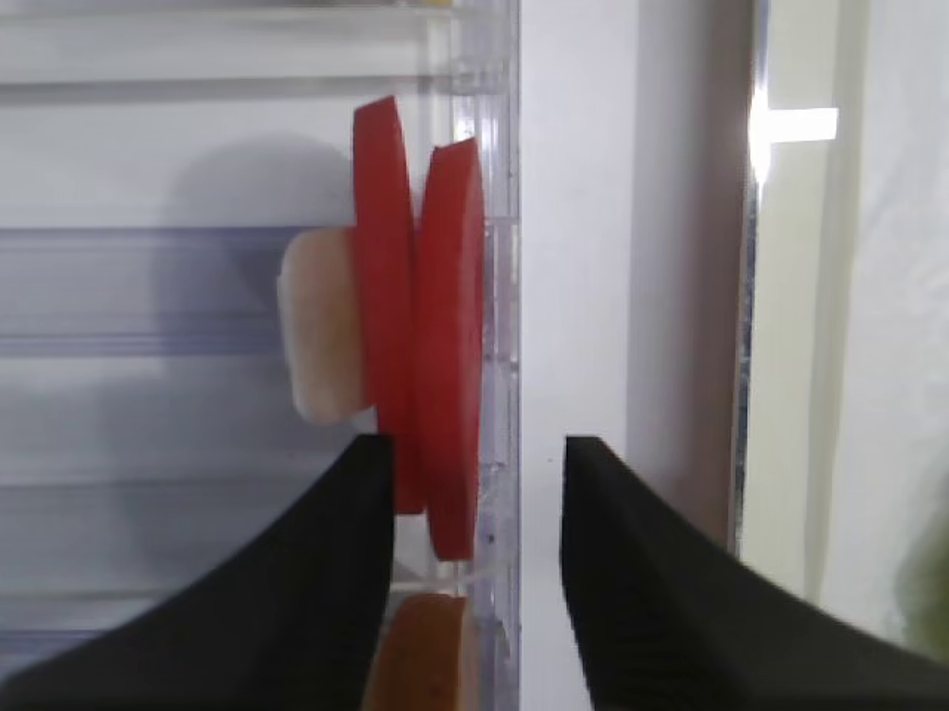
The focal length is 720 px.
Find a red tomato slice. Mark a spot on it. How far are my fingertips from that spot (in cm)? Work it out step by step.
Where the fingertips would meet: pixel (482, 489), depth ≈ 12.1 cm
Red tomato slice: pixel (450, 259), depth ≈ 11.3 cm
Forward = object depth − fingertip depth = 11.3 − 12.1 = -0.8 cm
Right of the fingertips ≈ -0.5 cm
Down from the fingertips ≈ -3.8 cm
Distance = √(forward² + right² + down²) = √((-0.8)² + (-0.5)² + (-3.8)²) = 3.9 cm
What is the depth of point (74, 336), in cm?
19.6
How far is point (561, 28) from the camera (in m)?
0.185
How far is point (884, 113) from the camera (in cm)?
18.8
